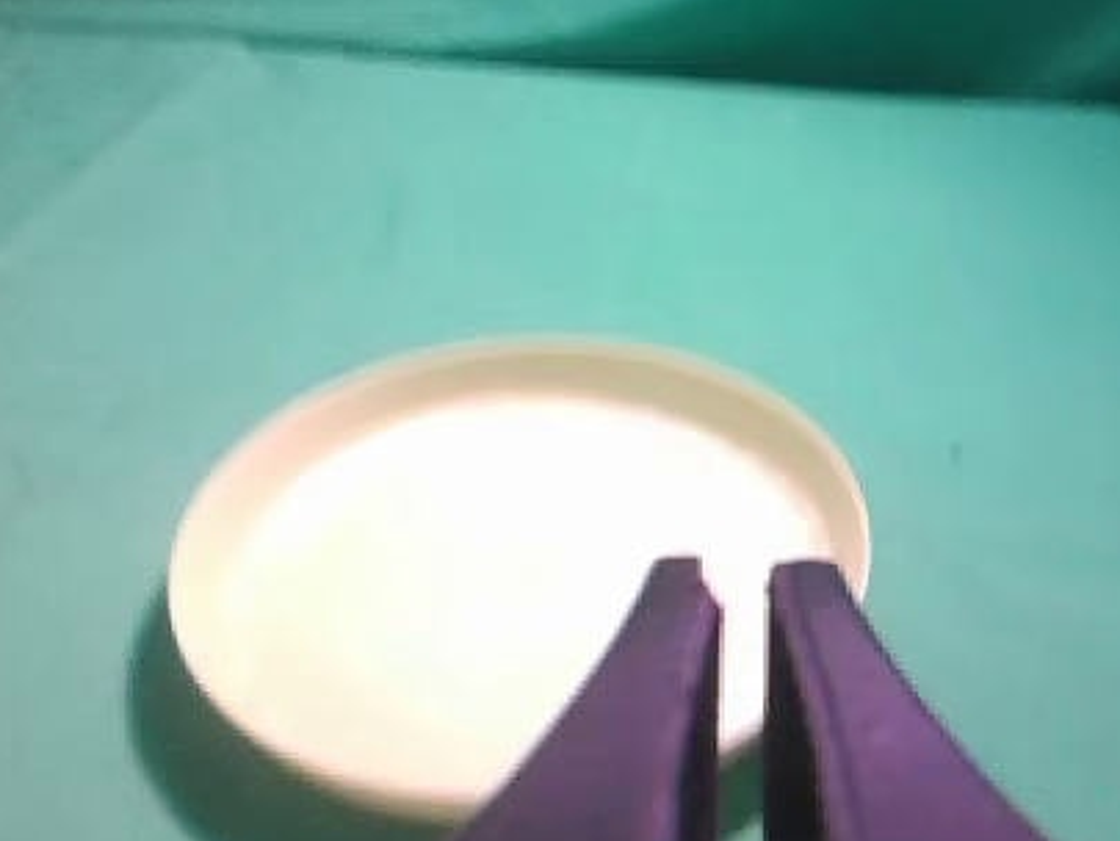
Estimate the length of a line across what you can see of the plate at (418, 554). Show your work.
Actual span ≈ 18.0 cm
Opposite edges: (177, 646), (855, 487)
Apparent span = sqrt((855 - 177)^2 + (646 - 487)^2) = 696 px
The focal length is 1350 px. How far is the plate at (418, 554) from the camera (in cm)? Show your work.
Depth = focal length * actual span / apparent span = 1350 * 18.0 / 696 = 34.9 cm
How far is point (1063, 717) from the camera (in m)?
0.341
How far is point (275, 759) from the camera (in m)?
0.297
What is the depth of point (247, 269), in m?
0.522
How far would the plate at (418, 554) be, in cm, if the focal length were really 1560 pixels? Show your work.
Depth = focal length * actual span / apparent span = 1560 * 18.0 / 696 = 40.3 cm
